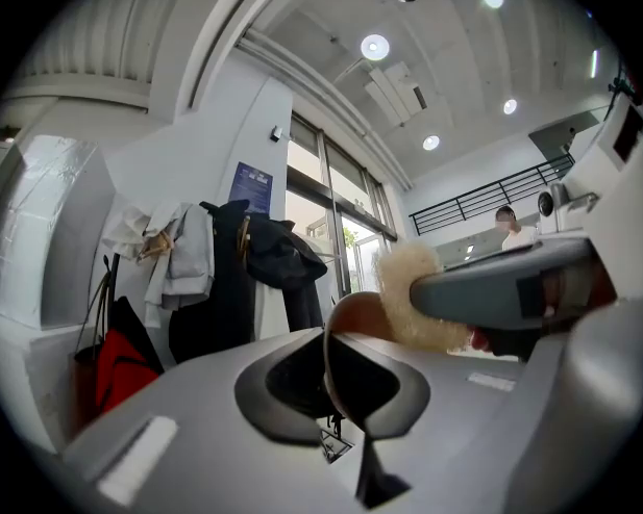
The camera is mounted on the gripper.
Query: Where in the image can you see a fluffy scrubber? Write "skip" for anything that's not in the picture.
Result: column 406, row 289
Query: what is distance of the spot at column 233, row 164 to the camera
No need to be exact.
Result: 100 centimetres
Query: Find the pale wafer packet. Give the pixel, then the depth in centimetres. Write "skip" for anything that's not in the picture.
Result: skip
